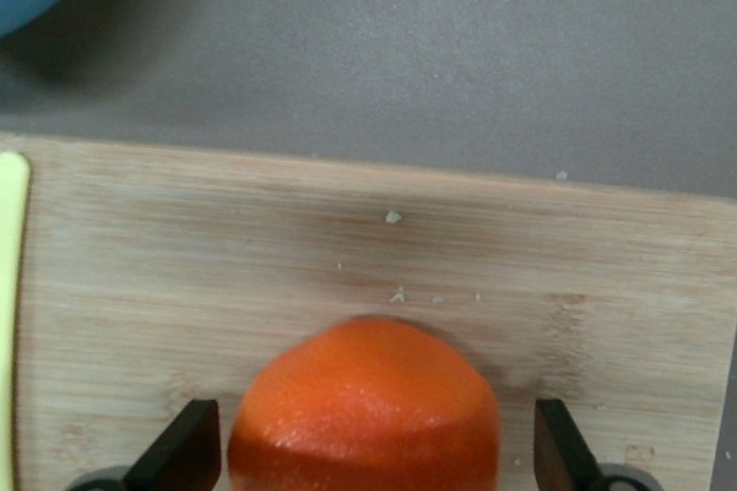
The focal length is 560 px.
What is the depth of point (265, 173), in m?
0.175
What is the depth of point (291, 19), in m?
0.180
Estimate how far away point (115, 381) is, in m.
0.181
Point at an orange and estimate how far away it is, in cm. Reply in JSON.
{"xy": [365, 441], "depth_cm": 13.0}
